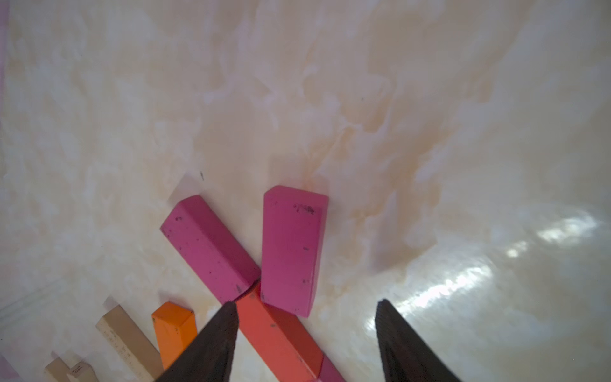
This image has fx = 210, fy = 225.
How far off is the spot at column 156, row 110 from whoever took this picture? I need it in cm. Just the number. 12.7
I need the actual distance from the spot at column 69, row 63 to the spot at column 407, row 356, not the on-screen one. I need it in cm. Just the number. 23.6
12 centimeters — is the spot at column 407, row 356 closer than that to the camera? Yes
